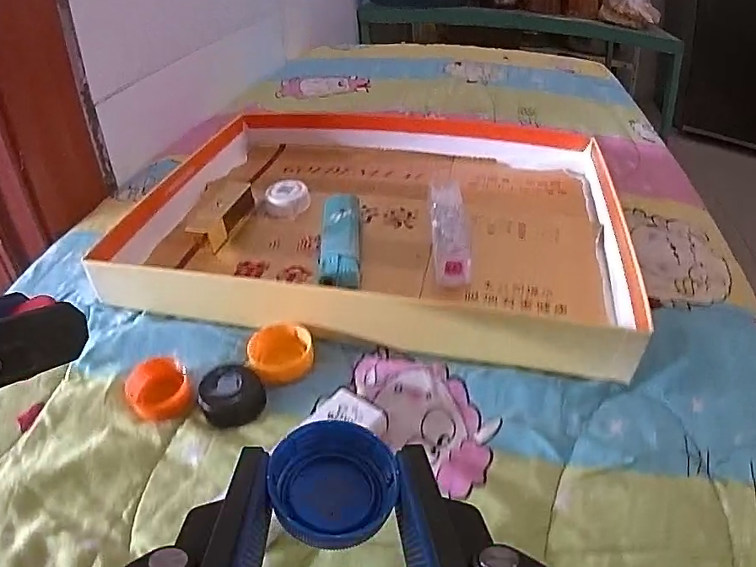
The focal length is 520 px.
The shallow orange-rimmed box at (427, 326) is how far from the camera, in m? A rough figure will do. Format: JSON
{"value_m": 0.23}
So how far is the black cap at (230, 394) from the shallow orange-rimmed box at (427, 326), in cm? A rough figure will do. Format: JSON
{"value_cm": 9}
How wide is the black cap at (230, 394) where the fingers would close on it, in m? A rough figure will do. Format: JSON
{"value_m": 0.03}
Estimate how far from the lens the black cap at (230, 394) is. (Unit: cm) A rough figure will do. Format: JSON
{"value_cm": 22}
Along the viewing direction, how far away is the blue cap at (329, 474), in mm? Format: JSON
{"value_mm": 118}
